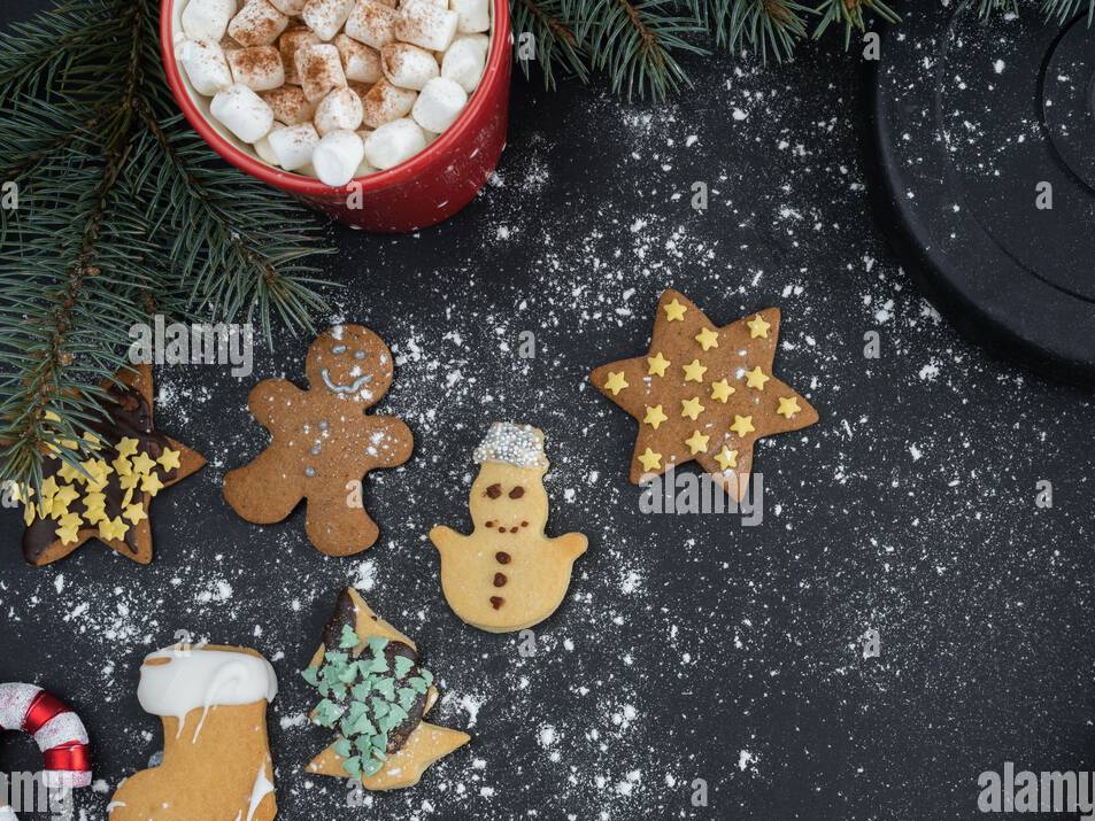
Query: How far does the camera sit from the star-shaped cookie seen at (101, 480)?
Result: About 18.3 inches
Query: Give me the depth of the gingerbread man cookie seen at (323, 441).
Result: About 18.3 inches
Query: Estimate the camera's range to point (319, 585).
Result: About 18.5 inches
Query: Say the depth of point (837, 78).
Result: About 18.7 inches
